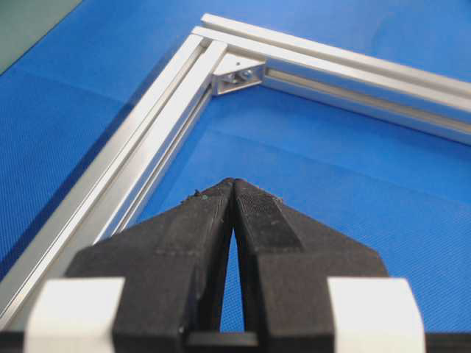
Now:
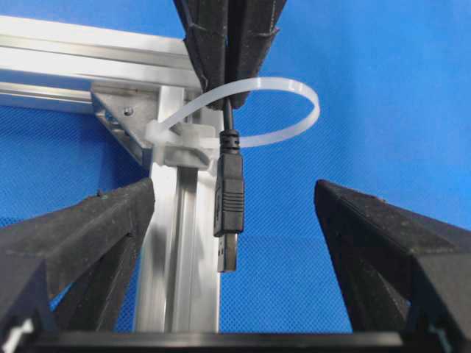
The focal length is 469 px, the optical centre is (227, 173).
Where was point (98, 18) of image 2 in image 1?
out of view
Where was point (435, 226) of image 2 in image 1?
on the gripper
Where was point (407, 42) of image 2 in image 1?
out of view
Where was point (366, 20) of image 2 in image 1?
out of view
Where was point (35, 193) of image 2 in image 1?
[463, 189]
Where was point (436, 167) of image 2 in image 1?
out of view
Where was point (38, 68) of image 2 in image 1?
out of view
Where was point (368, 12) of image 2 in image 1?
out of view
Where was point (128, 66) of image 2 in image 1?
out of view
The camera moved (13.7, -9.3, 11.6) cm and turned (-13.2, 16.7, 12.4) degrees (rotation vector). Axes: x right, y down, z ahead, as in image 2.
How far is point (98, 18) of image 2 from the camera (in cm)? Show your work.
In image 1: out of view, so can't triangulate
Estimated depth ≈ 25.9 cm
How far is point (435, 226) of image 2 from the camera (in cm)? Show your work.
In image 1: it moves with the camera, so can't triangulate
Estimated depth ≈ 10.0 cm
